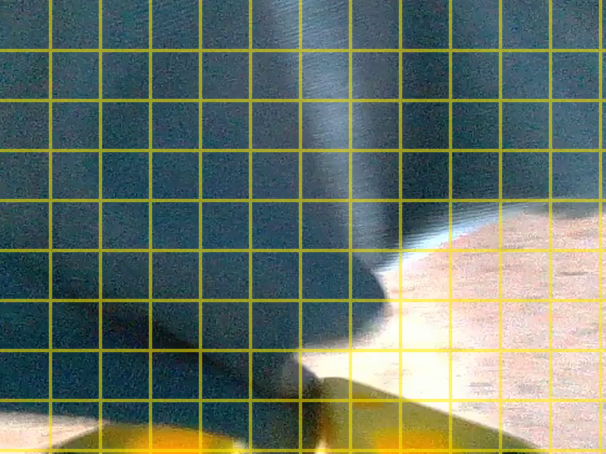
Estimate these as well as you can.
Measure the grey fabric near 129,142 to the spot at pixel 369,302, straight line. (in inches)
2.5 inches
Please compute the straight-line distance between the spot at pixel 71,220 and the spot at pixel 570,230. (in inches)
5.0 inches
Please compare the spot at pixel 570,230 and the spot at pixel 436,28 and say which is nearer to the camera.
the spot at pixel 436,28
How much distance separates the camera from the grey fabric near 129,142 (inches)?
3.7 inches
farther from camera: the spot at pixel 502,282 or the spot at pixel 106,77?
the spot at pixel 502,282
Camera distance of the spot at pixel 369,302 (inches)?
4.6 inches
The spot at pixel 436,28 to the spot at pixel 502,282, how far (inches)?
2.7 inches
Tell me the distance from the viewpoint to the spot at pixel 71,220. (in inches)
3.5 inches
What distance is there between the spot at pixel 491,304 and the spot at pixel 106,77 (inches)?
4.3 inches
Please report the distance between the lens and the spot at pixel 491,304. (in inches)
5.3 inches
